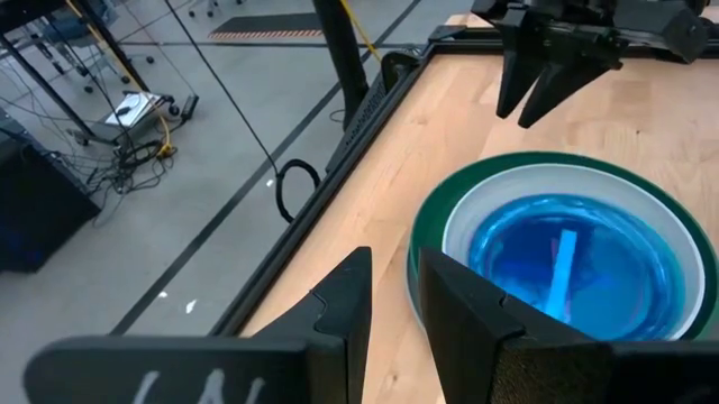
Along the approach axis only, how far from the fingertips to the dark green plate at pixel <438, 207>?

About 27 cm.

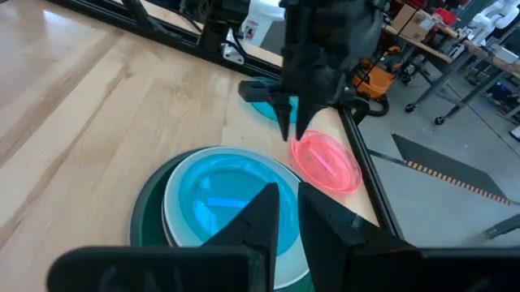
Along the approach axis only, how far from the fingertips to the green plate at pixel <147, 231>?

About 12 cm.

